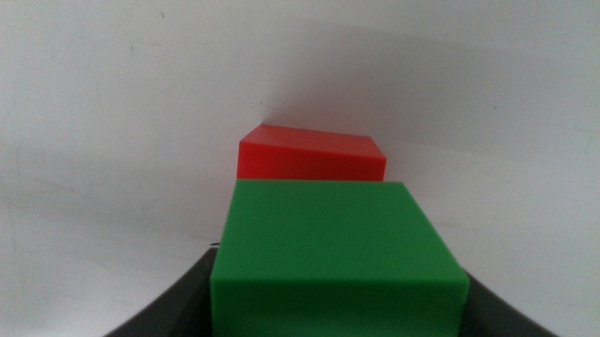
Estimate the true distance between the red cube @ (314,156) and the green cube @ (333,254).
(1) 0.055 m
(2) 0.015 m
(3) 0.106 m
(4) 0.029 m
1
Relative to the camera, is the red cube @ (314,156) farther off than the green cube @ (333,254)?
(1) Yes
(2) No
1
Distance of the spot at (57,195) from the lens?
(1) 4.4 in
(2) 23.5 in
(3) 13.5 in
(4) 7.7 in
4
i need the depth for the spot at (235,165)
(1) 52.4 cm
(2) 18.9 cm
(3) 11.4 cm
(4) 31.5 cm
2
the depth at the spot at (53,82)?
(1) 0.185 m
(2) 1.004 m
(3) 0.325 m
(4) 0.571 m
1
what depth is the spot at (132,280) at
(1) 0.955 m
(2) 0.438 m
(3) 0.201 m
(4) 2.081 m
3
